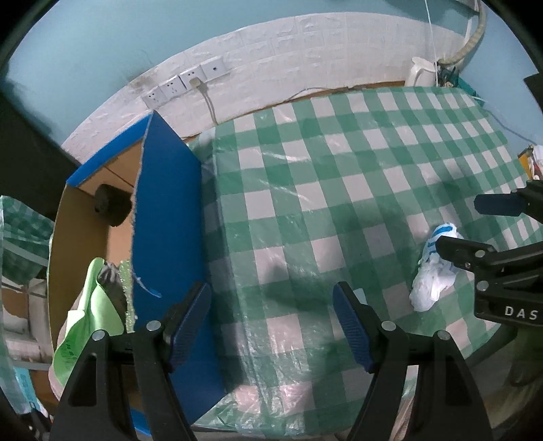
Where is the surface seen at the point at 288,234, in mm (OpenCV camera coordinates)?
(19, 6, 216)

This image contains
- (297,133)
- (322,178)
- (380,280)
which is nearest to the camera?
(380,280)

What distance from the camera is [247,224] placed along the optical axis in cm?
22.0

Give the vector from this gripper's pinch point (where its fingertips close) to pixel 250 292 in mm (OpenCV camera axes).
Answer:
(-19, 27, 61)

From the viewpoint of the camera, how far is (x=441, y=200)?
203 millimetres

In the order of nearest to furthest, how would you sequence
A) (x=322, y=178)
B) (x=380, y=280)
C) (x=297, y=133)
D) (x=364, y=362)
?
(x=364, y=362)
(x=380, y=280)
(x=322, y=178)
(x=297, y=133)

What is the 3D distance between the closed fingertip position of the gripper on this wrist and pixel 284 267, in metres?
0.073

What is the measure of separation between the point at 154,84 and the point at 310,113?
2.150 ft

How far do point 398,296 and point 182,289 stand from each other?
0.208 meters

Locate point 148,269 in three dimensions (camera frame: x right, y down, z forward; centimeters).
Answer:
(-8.6, 2.9, 12.8)

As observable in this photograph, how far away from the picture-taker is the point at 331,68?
0.638 m

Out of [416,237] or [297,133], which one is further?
[297,133]

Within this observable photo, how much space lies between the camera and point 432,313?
15.3 cm

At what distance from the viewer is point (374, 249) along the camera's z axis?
201 mm

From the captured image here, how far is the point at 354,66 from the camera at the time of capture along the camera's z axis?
630 millimetres

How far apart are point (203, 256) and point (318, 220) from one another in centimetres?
13.2

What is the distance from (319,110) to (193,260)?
0.852 ft

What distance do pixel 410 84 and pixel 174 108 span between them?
0.956 metres

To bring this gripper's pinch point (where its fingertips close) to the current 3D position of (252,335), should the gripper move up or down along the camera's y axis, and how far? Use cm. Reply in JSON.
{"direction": "down", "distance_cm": 6.6}

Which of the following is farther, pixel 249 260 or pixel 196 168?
pixel 196 168

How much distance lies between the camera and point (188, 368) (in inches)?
5.18

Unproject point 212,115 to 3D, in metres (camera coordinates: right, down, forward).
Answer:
(-0.239, -0.471, 0.755)

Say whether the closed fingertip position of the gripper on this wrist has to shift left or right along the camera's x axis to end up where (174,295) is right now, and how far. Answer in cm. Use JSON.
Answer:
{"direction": "left", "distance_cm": 7.6}

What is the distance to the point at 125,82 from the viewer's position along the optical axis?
0.468 metres

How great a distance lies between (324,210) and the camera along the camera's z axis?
0.732 feet

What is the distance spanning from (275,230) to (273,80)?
734 mm

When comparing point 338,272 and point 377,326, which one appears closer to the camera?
point 377,326
